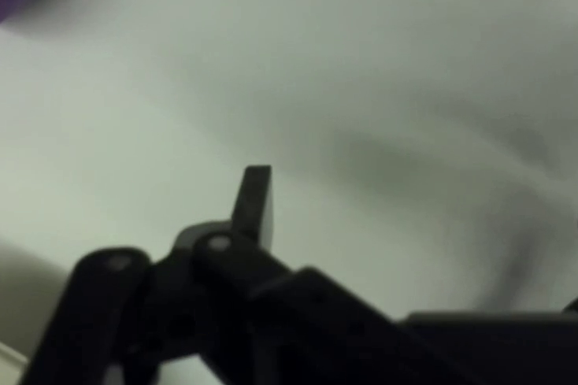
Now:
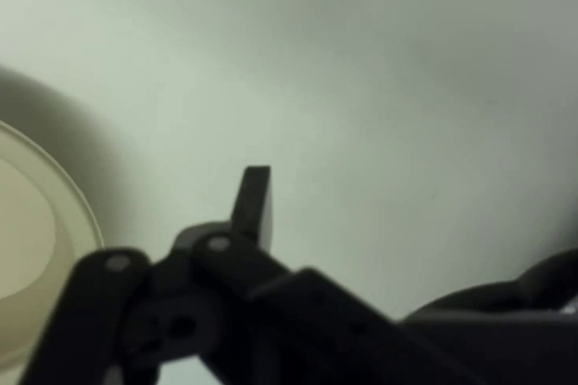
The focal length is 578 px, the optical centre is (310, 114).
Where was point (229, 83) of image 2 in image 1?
hidden
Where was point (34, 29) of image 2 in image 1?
[78, 211]
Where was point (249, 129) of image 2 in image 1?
hidden
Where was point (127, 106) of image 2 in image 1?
hidden
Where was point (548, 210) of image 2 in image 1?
out of view
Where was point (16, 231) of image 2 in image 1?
out of view
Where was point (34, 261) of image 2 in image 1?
out of view
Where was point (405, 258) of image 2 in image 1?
out of view
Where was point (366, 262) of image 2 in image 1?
out of view
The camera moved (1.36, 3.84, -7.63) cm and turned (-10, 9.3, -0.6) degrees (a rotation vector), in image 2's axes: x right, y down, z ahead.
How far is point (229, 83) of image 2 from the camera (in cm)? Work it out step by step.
Same point in image 1: hidden, so can't triangulate
Estimated depth ~ 28.1 cm
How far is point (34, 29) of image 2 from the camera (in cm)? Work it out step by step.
Same point in image 1: (78, 211)
Lens distortion: small
Without the rotation = (78, 211) rotated by (10, -9.3, 0.6) degrees = (-36, 110)
Parallax in y = 110 - 29 = 81 px
Pixels from centre = 110 - 114 = -4 px
Depth = (focal length * move down - pixels from centre * move ahead) / parallax = (578 * 3.84 - (-4) * (-7.63)) / 81 = (2219.52 - 30.52) / 81 = 2189 / 81 = 27.0 cm
